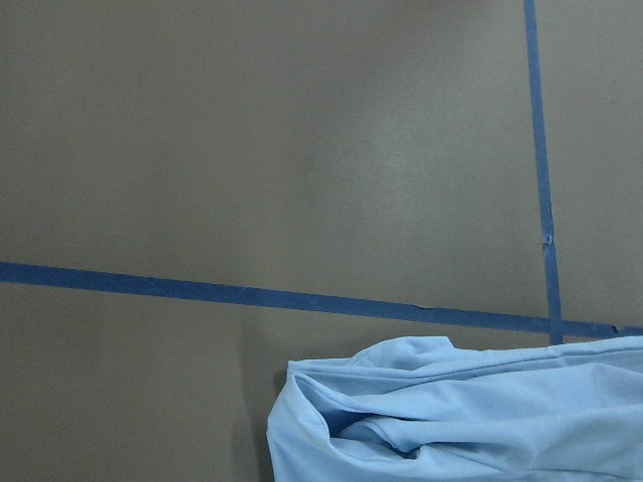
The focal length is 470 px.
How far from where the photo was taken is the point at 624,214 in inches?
13.88

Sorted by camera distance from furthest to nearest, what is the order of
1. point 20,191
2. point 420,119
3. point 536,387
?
point 420,119, point 536,387, point 20,191

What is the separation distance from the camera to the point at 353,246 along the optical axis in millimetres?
289

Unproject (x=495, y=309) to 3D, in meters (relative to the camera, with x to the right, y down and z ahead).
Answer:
(0.113, 0.043, 0.304)

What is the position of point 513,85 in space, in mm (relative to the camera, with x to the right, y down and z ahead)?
(147, -121, 357)

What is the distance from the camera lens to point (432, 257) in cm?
30.1

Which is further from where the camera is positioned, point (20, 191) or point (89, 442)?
point (20, 191)

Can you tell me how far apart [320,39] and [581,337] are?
270 millimetres

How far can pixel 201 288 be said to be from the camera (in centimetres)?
26.1

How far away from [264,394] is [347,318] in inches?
2.49

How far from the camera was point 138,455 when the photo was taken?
233 millimetres

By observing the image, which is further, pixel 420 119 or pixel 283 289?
pixel 420 119

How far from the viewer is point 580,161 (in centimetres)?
35.5

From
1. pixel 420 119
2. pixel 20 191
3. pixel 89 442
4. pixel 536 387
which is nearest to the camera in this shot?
pixel 89 442

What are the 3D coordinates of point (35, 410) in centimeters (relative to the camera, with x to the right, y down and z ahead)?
(-14.0, 8.1, 22.8)

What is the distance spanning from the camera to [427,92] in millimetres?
334

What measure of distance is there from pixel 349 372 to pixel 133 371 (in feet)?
0.373

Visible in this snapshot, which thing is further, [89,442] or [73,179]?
[73,179]

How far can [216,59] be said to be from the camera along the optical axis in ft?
0.985

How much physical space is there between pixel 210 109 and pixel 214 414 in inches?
7.05

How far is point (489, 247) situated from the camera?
0.315 meters

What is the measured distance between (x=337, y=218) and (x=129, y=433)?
164 millimetres

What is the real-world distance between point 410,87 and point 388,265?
0.132 meters
